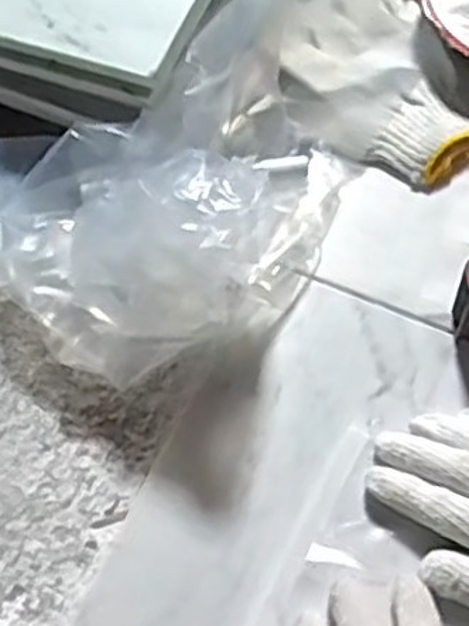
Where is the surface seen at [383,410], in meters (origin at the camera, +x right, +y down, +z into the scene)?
(0.089, 0.058, 0.524)

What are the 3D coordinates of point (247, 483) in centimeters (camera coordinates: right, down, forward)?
(0.9, 9.8, 51.7)

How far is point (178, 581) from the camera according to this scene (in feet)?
1.620

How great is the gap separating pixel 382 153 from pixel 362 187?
0.027 meters

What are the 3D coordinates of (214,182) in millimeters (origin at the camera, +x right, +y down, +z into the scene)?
(-10, -68, 469)

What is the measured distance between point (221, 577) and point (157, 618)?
3.9 centimetres

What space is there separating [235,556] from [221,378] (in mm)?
108

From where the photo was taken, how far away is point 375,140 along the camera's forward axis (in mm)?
586

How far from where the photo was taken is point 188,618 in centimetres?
48.5

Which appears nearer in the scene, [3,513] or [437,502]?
[437,502]

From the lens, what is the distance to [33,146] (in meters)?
0.610

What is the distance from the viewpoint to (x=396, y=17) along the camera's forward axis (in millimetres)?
620

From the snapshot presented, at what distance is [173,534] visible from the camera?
19.89 inches

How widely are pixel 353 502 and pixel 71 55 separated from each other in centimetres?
31.7

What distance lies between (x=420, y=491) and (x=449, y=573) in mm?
44

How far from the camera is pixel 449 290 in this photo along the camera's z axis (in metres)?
0.544

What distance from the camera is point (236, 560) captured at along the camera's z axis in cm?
49.4

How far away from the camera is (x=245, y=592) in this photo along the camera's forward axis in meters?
0.484

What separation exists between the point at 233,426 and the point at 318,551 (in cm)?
9.1

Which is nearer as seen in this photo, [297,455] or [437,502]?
[437,502]
